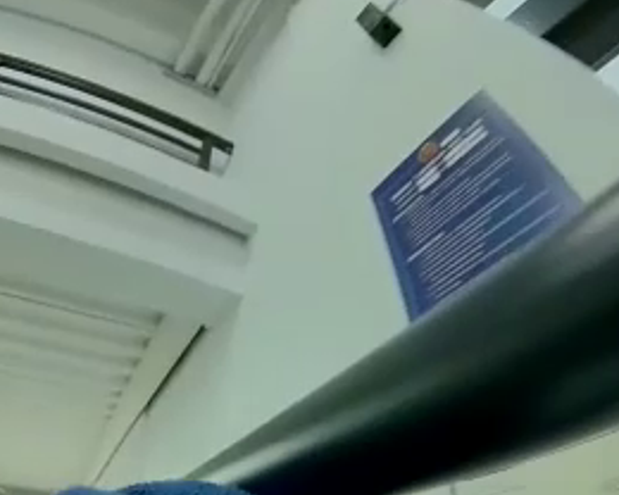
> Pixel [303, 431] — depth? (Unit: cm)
7.4 centimeters
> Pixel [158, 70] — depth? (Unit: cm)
286.2 centimeters
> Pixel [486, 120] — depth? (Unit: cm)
61.4 centimeters
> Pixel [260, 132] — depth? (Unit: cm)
182.5 centimeters
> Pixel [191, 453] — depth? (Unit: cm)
112.3 centimeters
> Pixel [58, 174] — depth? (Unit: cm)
112.6 centimeters
